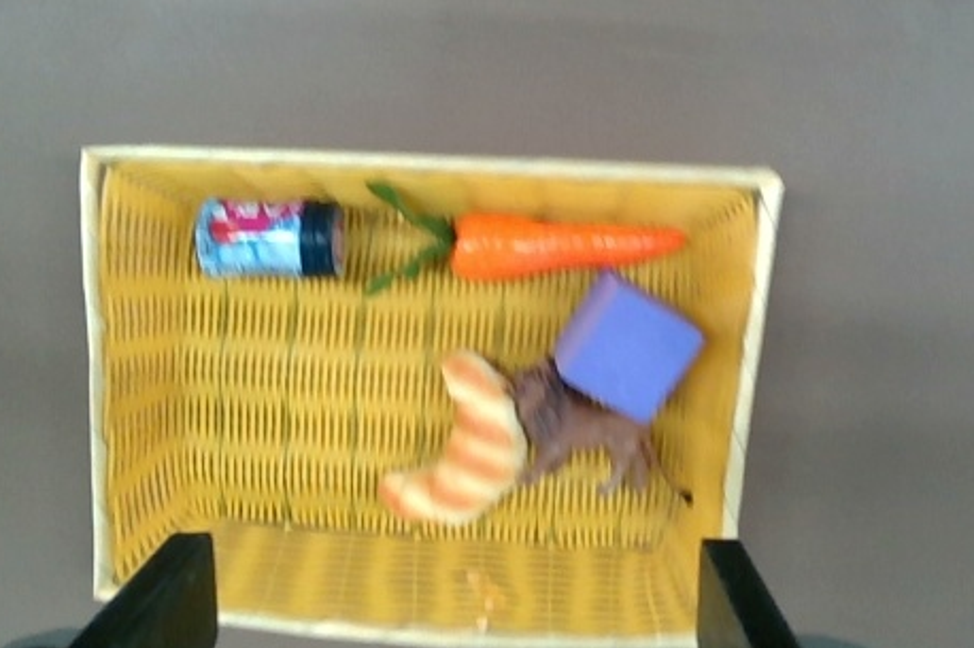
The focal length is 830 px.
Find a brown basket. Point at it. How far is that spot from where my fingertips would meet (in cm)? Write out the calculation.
Where the fingertips would meet: at (465, 557), depth ≈ 16.4 cm
Brown basket: at (256, 402), depth ≈ 53.8 cm
Forward = object depth − fingertip depth = 53.8 − 16.4 = 37.4 cm
Right of the fingertips ≈ -16.2 cm
Down from the fingertips ≈ 3.5 cm
Distance = √(forward² + right² + down²) = √(37.4² + (-16.2)² + 3.5²) = 40.9 cm
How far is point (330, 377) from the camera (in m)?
0.535
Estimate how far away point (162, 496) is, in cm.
53.6
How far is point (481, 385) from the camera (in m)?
0.508
